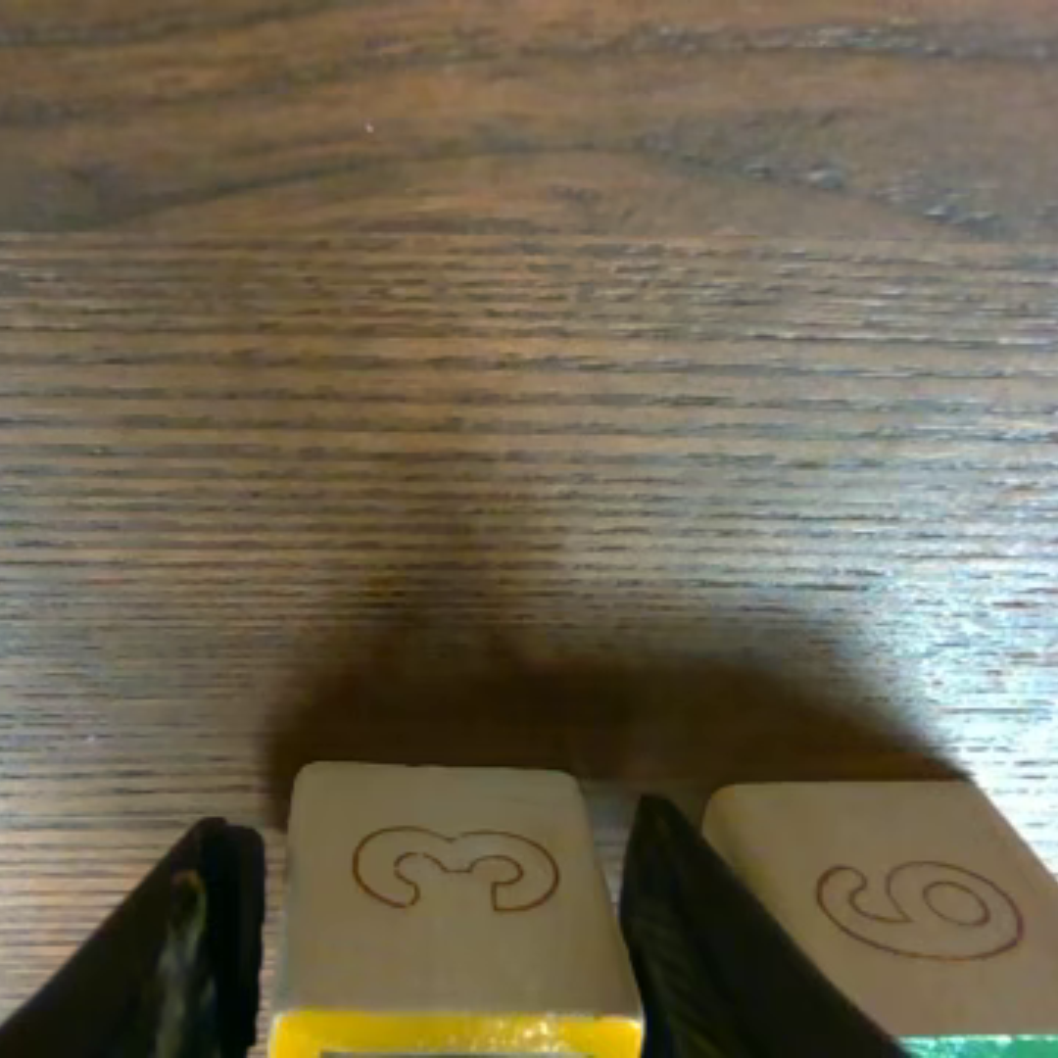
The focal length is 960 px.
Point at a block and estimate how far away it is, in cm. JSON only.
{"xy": [454, 956], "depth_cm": 7.9}
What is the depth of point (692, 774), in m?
0.101
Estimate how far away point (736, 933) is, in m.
0.072
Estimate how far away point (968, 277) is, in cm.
8.0
